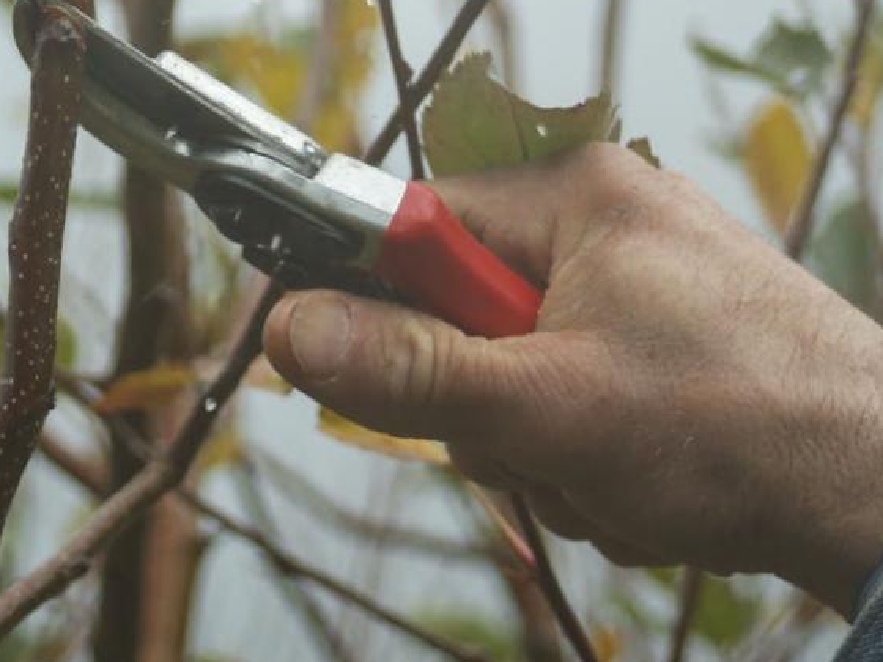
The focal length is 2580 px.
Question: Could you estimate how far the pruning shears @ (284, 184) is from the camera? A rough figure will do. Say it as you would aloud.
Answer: Nineteen inches

